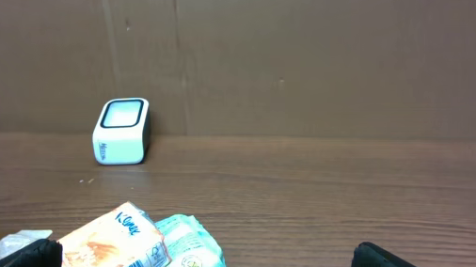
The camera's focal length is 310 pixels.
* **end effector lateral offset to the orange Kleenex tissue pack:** 2.1 inches left
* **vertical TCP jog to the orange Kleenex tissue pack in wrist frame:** 2.4 inches down
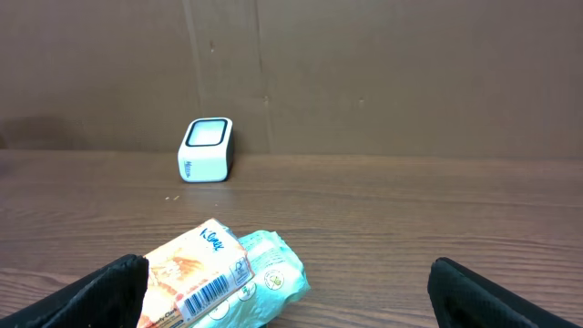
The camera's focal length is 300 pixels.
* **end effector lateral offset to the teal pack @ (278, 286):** 0.3 inches left
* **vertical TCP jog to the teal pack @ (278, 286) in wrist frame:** 3.1 inches down
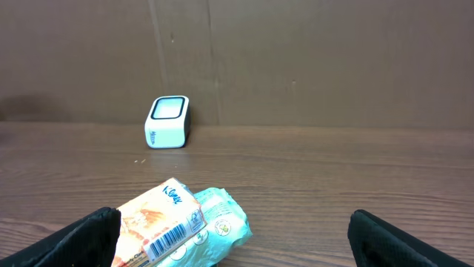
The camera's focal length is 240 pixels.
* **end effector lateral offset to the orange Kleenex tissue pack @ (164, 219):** 2.1 inches left
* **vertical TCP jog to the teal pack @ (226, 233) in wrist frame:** 3.1 inches down
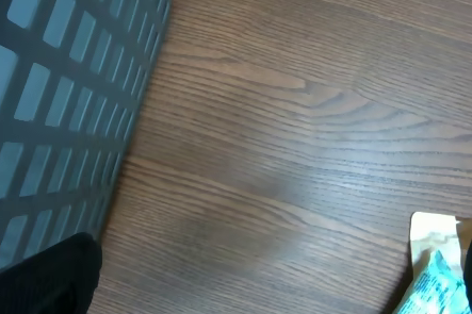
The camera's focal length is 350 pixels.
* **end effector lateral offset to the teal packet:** 5.5 inches right
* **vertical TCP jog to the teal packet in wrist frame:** 7.4 inches down
